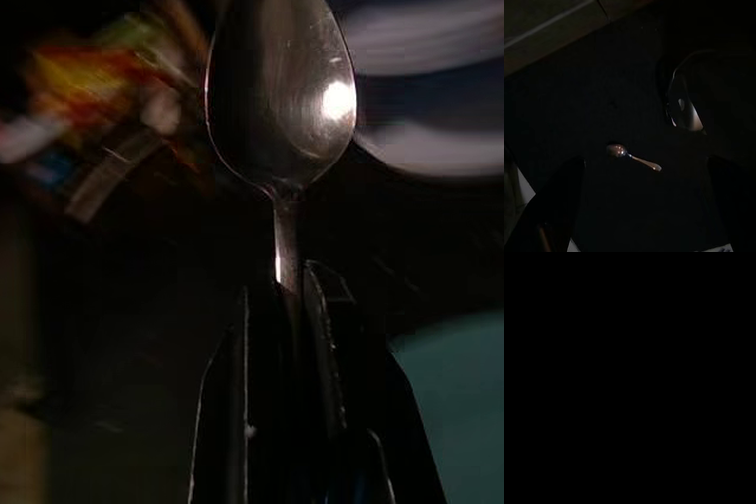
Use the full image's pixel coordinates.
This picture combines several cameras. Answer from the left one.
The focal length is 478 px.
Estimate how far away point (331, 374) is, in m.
0.071
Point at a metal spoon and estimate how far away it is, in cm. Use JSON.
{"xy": [279, 78], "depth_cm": 12.8}
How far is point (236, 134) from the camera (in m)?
0.130
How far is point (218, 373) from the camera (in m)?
0.075
